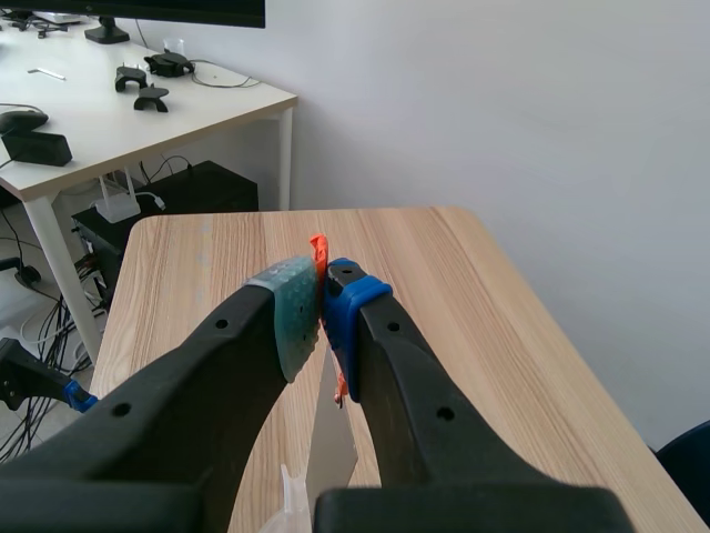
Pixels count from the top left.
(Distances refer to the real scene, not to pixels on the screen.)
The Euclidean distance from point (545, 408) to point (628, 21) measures 0.64 m.
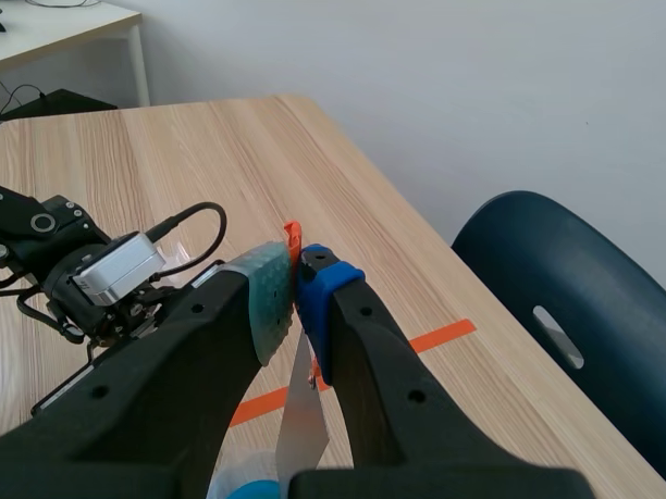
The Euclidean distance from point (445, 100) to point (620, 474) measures 0.85 m.
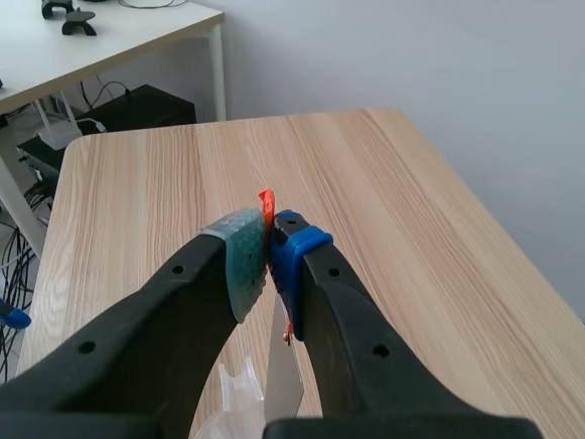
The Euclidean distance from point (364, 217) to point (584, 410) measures 0.31 m.
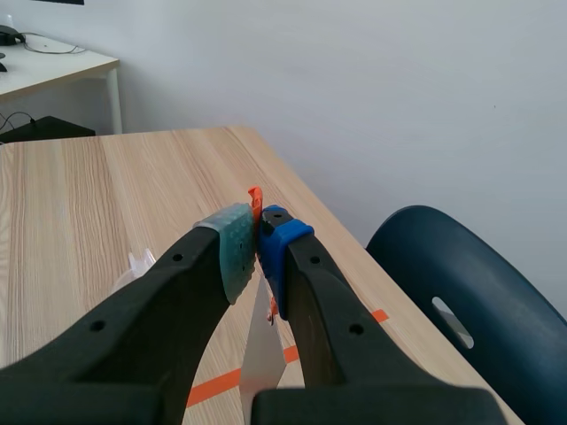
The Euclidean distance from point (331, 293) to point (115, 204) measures 0.66 m.
